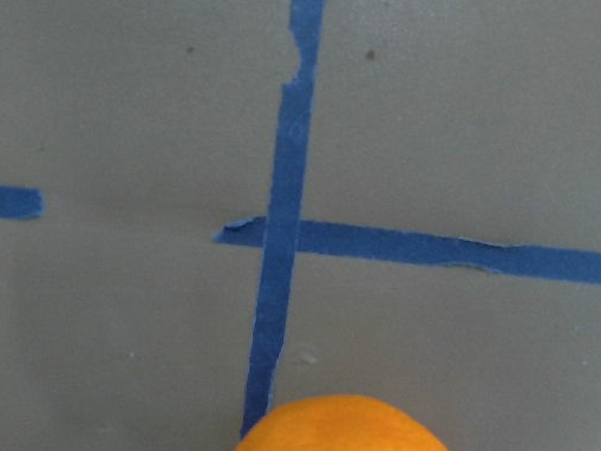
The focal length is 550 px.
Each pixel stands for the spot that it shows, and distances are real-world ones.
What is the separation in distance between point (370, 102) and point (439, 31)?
0.031 meters

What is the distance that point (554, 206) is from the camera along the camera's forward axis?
0.168 meters

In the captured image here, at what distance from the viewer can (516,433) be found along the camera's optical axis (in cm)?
16.9

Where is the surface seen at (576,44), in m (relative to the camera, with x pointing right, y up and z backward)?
(0.086, 0.056, -0.167)

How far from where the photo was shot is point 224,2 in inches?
6.42

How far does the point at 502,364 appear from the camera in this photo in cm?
16.9

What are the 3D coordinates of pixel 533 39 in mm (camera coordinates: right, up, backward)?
(72, 57, -167)

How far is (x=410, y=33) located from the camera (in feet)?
0.542

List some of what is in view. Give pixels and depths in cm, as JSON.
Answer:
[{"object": "orange", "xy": [343, 445], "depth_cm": 13.0}]

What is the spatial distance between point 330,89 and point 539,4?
7.0 centimetres

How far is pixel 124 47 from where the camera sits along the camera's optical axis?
0.162m

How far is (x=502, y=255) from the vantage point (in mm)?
168

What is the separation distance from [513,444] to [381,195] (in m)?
0.086

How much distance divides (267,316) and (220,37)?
0.282ft

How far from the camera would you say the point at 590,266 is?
169mm
